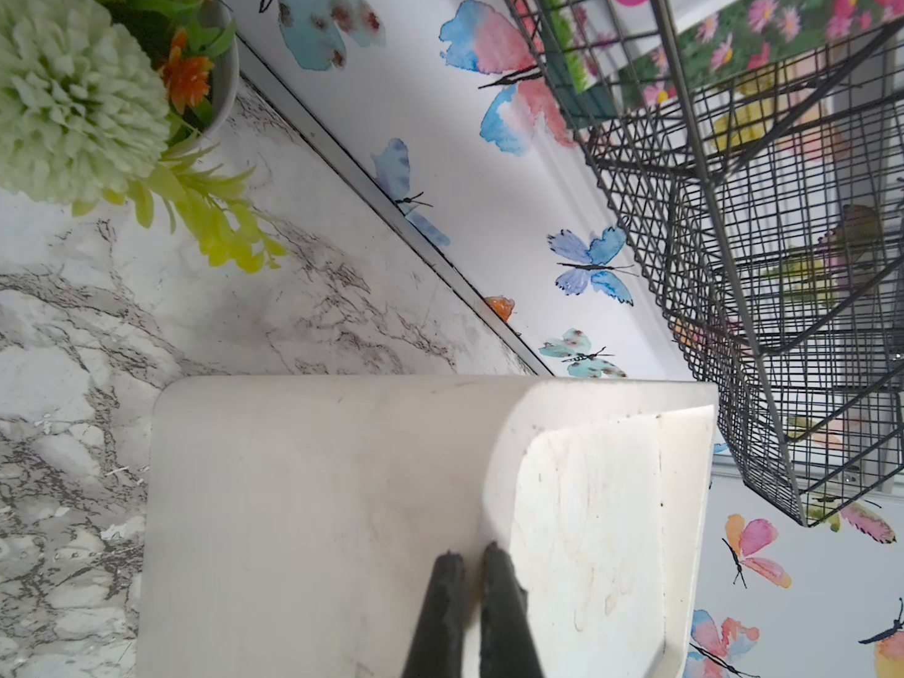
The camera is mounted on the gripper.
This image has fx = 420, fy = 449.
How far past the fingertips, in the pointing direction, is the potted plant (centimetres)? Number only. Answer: 8.4
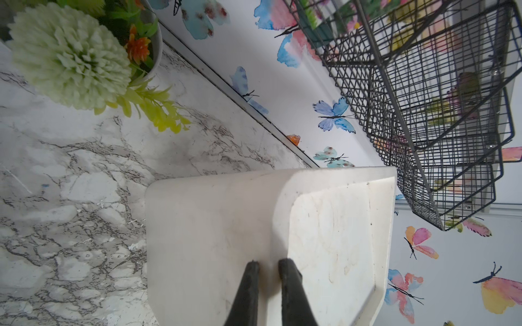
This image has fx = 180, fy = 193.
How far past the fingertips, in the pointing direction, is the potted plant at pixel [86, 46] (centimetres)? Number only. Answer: 8.5
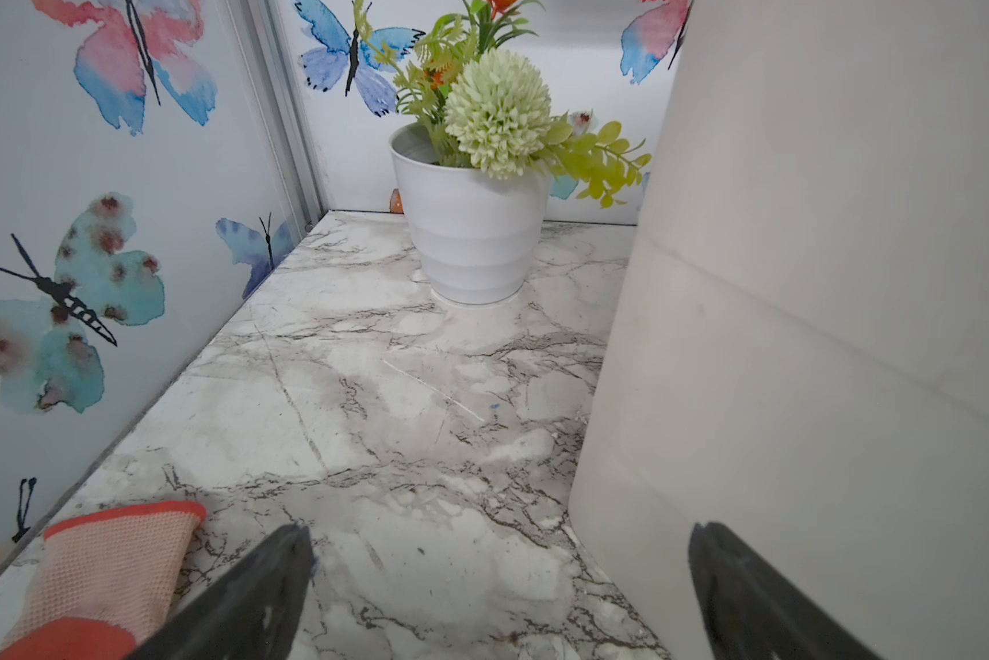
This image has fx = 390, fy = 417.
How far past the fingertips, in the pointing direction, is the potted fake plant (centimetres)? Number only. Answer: 17.6
